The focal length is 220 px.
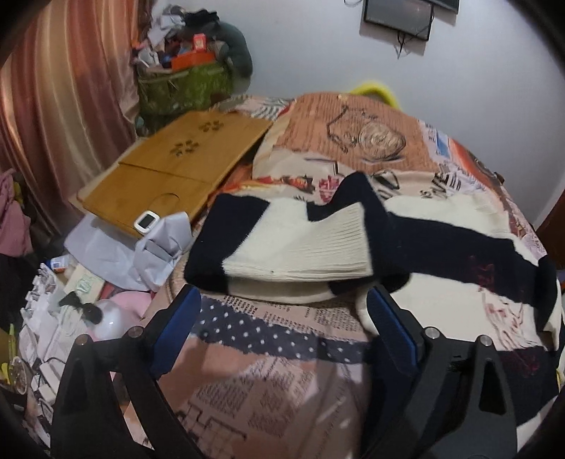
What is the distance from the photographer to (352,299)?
0.647ft

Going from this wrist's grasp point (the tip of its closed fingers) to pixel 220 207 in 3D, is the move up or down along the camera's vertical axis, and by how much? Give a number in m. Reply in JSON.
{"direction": "up", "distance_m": 0.056}

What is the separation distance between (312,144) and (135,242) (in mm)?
431

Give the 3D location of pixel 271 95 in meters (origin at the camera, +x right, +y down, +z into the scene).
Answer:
(-0.082, -0.940, 1.333)

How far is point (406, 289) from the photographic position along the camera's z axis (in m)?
0.187

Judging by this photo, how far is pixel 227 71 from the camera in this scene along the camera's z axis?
1177 mm

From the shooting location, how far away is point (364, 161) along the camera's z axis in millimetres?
470

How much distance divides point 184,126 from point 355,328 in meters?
0.683

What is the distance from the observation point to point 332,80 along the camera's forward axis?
1.135 metres

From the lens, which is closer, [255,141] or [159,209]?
[159,209]

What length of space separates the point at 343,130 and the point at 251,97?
0.550 meters

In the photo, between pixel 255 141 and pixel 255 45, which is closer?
pixel 255 141

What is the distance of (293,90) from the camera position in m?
1.263

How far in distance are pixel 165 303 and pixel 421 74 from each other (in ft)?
5.151

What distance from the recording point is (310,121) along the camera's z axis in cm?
52.0

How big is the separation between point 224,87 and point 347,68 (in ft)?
2.708

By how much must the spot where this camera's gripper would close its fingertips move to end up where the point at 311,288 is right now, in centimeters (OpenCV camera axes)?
(2.6, 1.9, 5.5)

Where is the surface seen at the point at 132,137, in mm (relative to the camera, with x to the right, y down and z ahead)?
(-985, -593, 1077)

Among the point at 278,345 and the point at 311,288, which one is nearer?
the point at 278,345

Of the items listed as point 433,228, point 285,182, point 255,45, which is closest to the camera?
point 433,228

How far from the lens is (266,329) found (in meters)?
0.175

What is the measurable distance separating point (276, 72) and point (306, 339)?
1.535 m

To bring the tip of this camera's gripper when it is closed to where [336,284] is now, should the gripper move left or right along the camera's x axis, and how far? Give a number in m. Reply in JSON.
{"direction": "right", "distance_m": 0.046}

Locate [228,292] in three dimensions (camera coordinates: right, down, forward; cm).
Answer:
(-5.2, 6.1, 19.4)

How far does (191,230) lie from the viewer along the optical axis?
34.0 centimetres

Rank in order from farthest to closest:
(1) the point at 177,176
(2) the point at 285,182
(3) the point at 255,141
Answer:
(3) the point at 255,141 > (1) the point at 177,176 > (2) the point at 285,182

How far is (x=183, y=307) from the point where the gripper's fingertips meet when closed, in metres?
0.062
